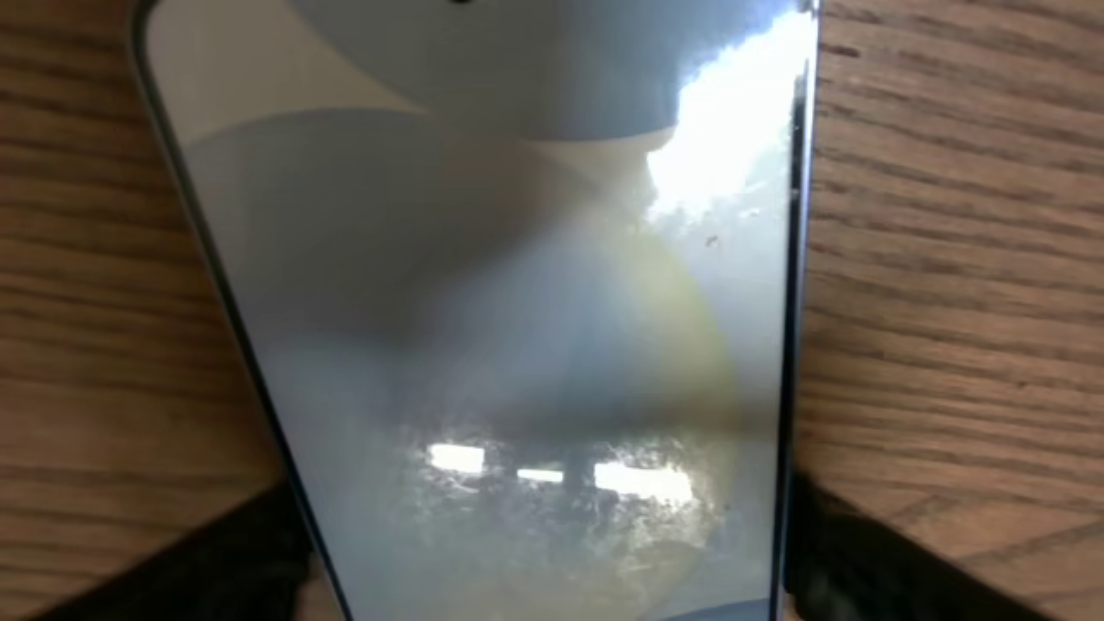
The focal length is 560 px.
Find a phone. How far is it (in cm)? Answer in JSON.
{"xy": [492, 178], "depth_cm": 6.5}
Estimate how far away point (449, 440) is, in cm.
8.1
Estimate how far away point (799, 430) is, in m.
0.093
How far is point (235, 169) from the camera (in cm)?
6.5
